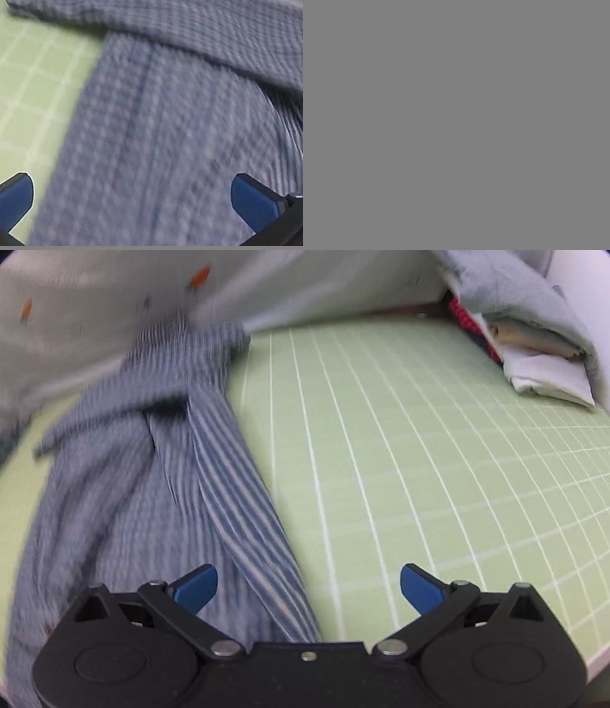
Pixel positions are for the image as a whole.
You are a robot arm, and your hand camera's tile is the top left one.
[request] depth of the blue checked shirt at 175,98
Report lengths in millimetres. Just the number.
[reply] 308
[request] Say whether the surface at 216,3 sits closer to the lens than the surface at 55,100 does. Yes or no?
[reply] No.
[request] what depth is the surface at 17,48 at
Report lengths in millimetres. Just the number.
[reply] 334
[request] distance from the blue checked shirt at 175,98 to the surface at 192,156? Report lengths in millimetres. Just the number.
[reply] 70
